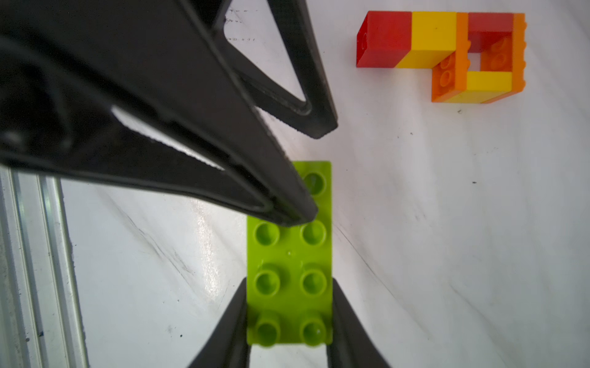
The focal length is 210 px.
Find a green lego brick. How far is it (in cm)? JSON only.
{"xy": [289, 253], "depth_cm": 7.5}
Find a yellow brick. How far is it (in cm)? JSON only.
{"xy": [433, 24], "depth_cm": 17.8}
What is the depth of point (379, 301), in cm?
20.9
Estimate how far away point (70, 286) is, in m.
0.221
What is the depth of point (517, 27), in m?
0.177
